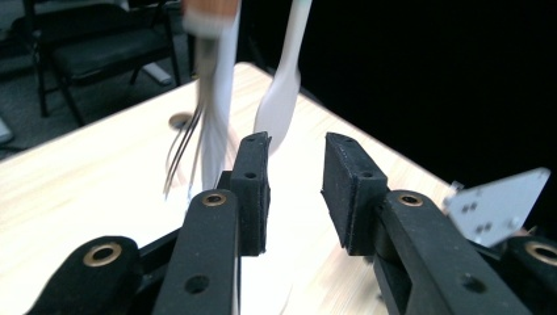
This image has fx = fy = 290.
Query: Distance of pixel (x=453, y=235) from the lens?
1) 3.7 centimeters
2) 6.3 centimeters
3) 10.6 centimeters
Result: 2) 6.3 centimeters
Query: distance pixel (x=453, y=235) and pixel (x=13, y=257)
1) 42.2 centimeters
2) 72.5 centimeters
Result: 1) 42.2 centimeters
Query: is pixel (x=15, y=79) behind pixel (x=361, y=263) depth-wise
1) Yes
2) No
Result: 1) Yes
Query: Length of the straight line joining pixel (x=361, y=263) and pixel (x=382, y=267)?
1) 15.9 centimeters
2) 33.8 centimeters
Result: 2) 33.8 centimeters
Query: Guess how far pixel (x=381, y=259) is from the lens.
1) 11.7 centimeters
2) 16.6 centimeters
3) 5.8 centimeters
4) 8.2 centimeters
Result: 4) 8.2 centimeters
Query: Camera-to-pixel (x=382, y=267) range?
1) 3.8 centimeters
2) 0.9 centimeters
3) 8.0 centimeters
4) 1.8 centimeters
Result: 3) 8.0 centimeters
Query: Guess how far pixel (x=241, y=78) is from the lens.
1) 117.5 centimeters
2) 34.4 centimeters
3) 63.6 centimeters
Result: 3) 63.6 centimeters
